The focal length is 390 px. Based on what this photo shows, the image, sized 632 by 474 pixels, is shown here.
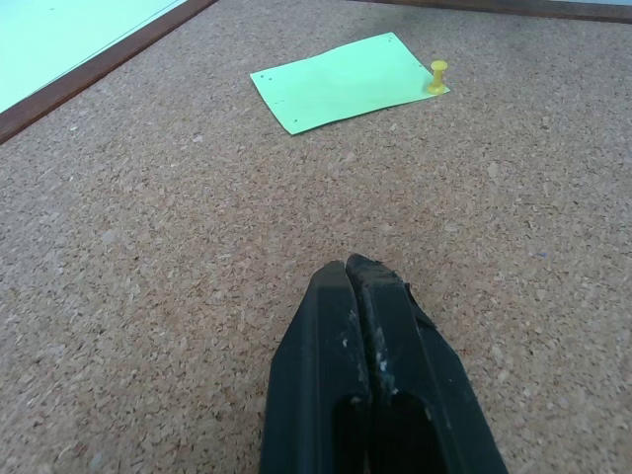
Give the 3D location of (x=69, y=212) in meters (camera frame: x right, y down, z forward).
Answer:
(-0.083, -0.009, 0.131)

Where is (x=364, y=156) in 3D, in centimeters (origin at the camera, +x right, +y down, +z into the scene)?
(1.8, -3.0, 14.3)

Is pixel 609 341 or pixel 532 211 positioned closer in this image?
pixel 609 341

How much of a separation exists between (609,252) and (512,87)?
0.091 m

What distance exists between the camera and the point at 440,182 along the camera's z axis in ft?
0.434

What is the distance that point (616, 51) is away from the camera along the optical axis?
0.611 ft

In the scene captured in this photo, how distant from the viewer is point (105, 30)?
0.837ft

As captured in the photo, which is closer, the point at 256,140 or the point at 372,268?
the point at 372,268

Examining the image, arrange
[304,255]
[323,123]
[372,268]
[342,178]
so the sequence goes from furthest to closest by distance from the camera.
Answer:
[323,123] → [342,178] → [304,255] → [372,268]

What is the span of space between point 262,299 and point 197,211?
0.137 ft

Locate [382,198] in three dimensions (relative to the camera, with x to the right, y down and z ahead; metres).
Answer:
(0.022, -0.013, 0.128)

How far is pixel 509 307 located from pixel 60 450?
11.0cm

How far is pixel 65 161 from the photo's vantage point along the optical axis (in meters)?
0.150

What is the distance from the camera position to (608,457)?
0.079 meters

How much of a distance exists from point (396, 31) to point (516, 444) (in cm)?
20.5

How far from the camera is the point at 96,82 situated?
0.191 meters

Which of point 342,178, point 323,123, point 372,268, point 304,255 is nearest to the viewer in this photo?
point 372,268

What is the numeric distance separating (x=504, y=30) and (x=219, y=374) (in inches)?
8.74

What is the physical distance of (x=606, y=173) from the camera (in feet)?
0.434

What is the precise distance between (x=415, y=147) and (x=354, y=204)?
38 mm

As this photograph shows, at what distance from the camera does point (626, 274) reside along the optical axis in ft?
0.347

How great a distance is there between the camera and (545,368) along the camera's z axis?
0.090 meters
